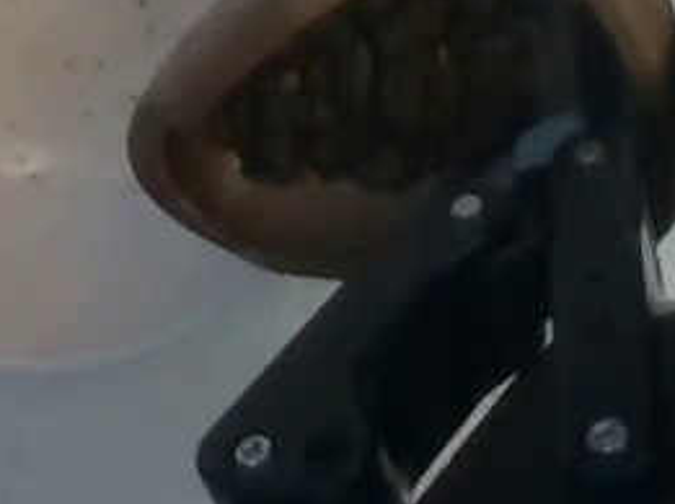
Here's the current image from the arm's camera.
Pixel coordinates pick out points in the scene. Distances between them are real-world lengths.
| far object pixel 84,401 vs pixel 143,332 | pixel 84,401 |
| range pixel 143,332 to pixel 84,401 | 67 mm |
| pixel 122,42 camera depth | 385 mm |
